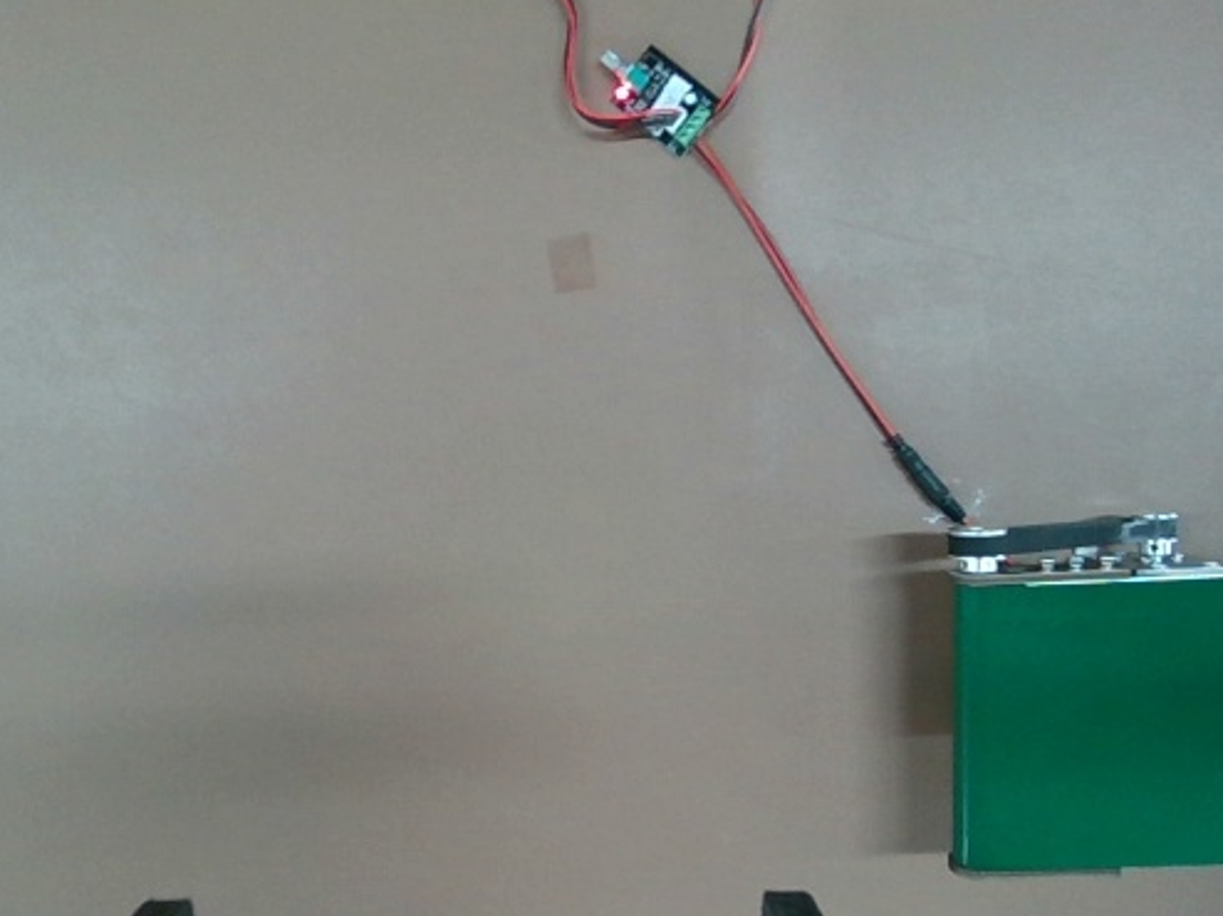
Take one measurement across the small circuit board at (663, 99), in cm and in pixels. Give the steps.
Actual size ≈ 6.6 cm
Opposite edges: (607, 52), (702, 131)
Apparent size = √((702 - 607)² + (131 - 52)²) = 124 px
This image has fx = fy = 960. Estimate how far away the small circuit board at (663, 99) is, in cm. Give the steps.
Depth = focal length · actual size / apparent size = 960 · 6.6 / 124 = 51.1 cm
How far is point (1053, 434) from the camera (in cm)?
52.1
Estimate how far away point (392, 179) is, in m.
0.527
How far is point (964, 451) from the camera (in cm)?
52.5
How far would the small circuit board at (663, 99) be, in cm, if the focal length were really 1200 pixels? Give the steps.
Depth = focal length · actual size / apparent size = 1200 · 6.6 / 124 = 63.9 cm
